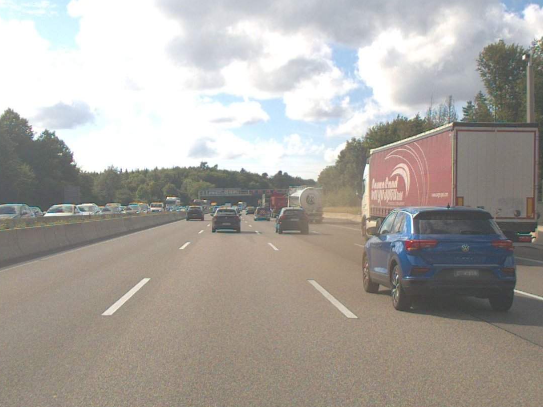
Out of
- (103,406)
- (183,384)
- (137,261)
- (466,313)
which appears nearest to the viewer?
(103,406)

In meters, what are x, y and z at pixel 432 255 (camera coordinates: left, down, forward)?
(-2.13, 0.66, 10.80)

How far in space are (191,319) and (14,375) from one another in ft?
13.6

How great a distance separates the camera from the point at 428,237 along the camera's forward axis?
11.1m

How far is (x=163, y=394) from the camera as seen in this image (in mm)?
6634

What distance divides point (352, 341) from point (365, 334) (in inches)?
19.4

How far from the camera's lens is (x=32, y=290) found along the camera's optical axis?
14.4 meters

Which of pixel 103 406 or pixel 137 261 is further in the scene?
pixel 137 261

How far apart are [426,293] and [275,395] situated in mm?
4552

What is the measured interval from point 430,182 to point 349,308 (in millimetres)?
15243

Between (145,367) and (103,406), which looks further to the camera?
(145,367)

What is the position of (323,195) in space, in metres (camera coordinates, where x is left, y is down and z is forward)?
(-5.02, -0.69, 78.50)

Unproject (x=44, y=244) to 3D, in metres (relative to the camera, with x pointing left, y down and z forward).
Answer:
(7.46, 1.28, 26.39)

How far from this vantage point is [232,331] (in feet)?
33.0

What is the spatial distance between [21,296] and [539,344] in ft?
27.6

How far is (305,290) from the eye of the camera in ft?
49.6

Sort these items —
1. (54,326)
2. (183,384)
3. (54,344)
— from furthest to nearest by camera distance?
(54,326)
(54,344)
(183,384)

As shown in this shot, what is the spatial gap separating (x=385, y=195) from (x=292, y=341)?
25.3 metres

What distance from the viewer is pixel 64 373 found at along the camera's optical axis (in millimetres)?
7423

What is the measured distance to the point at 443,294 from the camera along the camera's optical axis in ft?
34.8

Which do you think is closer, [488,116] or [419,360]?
[419,360]

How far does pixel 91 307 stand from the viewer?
12.1m

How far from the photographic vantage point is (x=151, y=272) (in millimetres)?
18625
